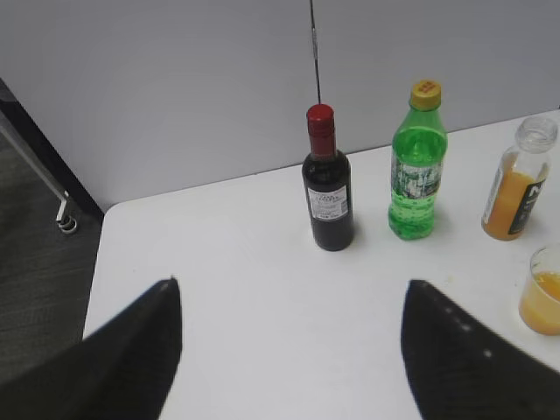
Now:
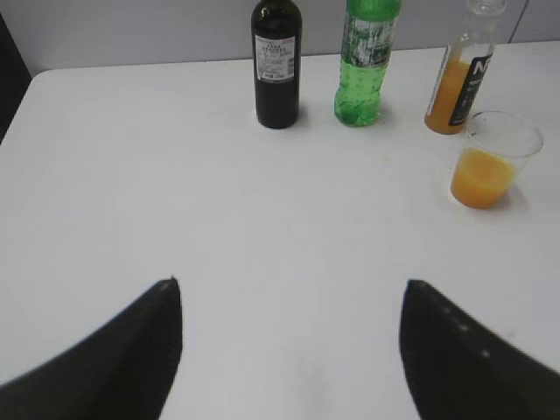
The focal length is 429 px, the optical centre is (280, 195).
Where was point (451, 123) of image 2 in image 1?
[510, 232]
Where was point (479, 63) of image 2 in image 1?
[534, 187]
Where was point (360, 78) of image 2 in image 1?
[412, 205]
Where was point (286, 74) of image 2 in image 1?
[340, 213]
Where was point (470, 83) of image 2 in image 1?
[527, 202]
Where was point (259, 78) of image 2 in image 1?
[314, 217]
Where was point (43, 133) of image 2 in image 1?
[124, 279]
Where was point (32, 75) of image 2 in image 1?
[104, 210]
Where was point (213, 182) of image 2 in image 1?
[284, 323]
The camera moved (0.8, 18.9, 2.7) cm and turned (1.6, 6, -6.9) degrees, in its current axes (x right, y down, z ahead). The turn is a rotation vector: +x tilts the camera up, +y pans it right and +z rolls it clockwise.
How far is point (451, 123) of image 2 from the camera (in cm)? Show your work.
In image 1: (510, 232)
Lens distortion: small
With the camera's turn undone = (510, 232) rotated by (-1.6, -6, 6.9) degrees = (449, 266)
Shift in y = 266 - 123 = 143 px
Pixels from centre = 266 - 195 = 71 px
Depth = (focal length × move down - pixels from centre × move ahead) / shift = (429 × 18.9 - 71 × 2.7) / 143 = (8108.1 - 191.7) / 143 = 7916.4 / 143 = 55.4 cm
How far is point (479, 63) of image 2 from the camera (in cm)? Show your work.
In image 1: (534, 187)
Lens distortion: small
With the camera's turn undone = (534, 187) rotated by (-1.6, -6, 6.9) degrees = (475, 225)
Shift in y = 225 - 63 = 162 px
Pixels from centre = 225 - 195 = 30 px
Depth = (focal length × move down - pixels from centre × move ahead) / shift = (429 × 18.9 - 30 × 2.7) / 162 = (8108.1 - 81) / 162 = 8027.1 / 162 = 49.6 cm
